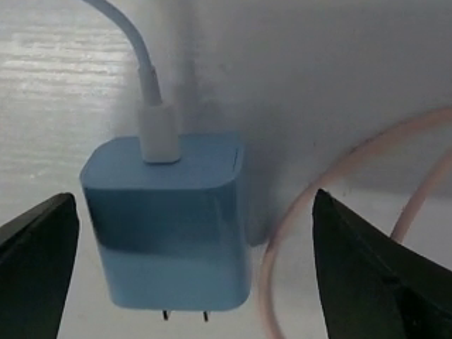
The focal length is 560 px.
Input: narrower than 0.8 in, the plug at <167, 221>?
Output: No.
Input: So how far away from us is the plug at <167, 221> in this picture?
Output: ~5.5 in.
